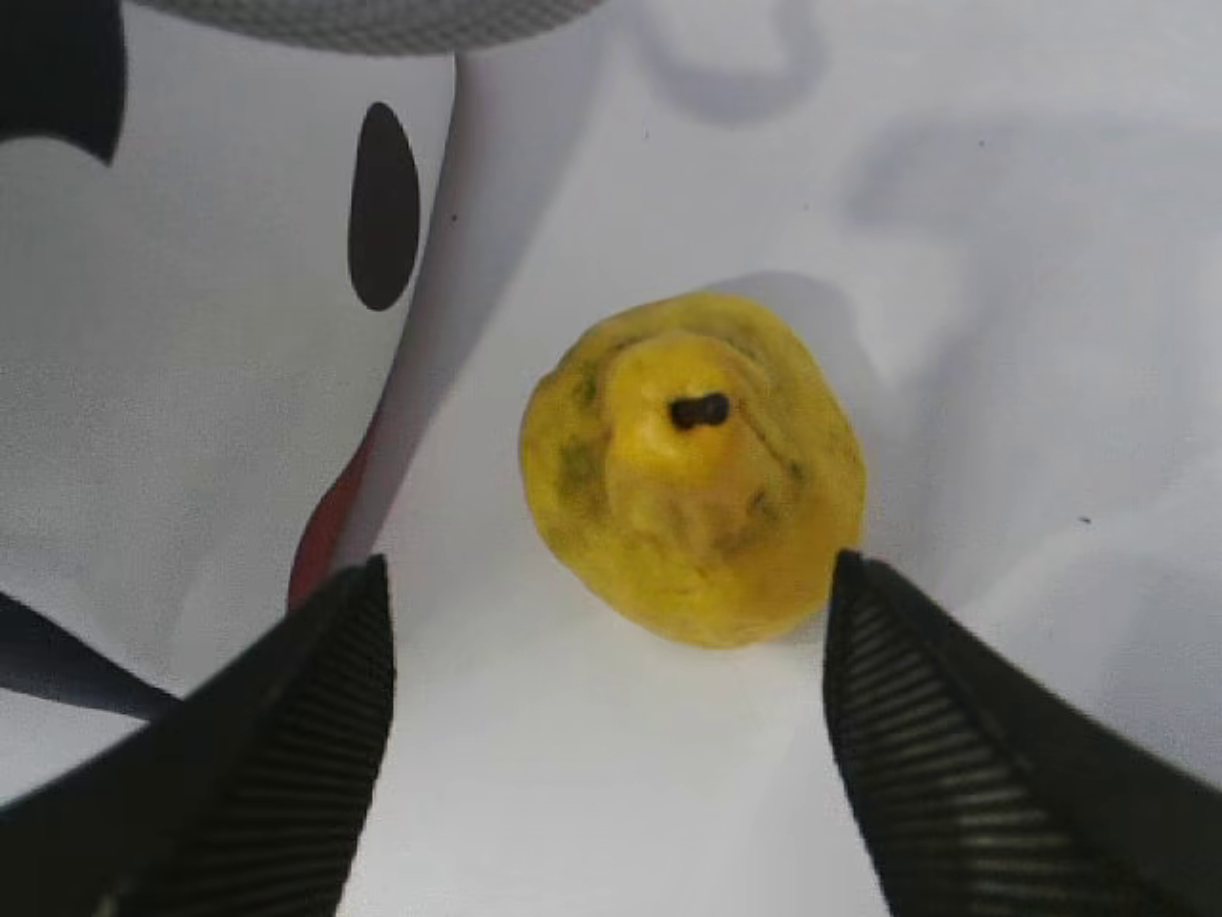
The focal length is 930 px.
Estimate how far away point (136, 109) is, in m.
0.147
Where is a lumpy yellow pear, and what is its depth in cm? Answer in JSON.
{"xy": [694, 469], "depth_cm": 14.4}
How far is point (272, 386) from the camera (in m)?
0.193
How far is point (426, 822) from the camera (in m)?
0.205
